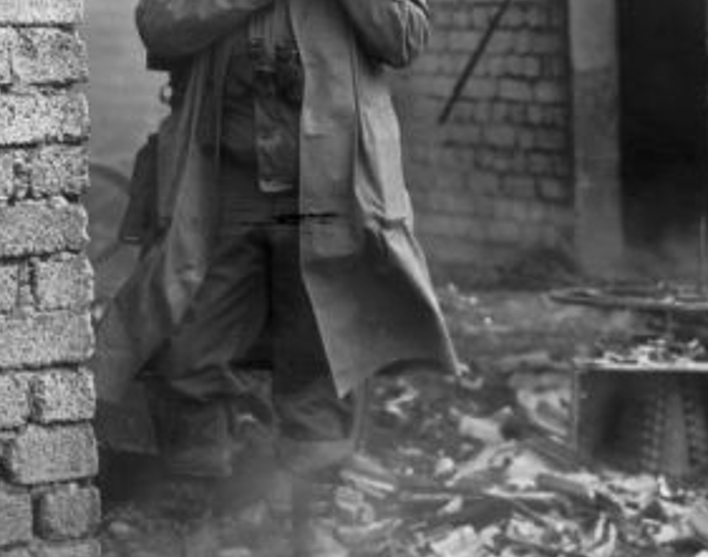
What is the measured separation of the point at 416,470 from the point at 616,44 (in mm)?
4626

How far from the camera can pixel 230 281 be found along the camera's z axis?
5.91 meters

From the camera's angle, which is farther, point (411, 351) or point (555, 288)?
point (555, 288)

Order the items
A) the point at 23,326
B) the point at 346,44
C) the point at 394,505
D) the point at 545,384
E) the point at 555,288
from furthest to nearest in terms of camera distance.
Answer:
the point at 555,288, the point at 545,384, the point at 394,505, the point at 346,44, the point at 23,326

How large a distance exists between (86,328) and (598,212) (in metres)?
6.81

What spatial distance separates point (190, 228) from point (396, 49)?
0.79 m

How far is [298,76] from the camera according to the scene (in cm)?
580

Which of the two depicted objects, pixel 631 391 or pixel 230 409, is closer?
pixel 230 409

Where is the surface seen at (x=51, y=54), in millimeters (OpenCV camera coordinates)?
(-731, -542, 4903)

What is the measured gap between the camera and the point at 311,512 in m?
6.11

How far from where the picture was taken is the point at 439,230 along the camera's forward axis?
12590 millimetres

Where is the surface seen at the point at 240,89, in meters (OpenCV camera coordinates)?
(-0.33, -0.55, 5.86)

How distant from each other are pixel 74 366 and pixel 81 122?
23.7 inches

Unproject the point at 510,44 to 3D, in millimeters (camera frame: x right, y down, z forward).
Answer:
(921, -1381, 11870)

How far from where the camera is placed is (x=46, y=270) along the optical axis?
4.95 metres

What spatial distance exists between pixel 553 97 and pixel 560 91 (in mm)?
68

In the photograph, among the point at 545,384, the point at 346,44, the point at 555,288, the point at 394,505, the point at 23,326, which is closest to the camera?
the point at 23,326

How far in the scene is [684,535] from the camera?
6.72 m

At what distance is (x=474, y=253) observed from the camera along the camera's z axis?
1230 centimetres

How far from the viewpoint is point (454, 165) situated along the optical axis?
12.4 metres

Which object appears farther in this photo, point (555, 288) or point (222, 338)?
point (555, 288)

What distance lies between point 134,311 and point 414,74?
681 cm

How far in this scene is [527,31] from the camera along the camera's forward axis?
11.8m
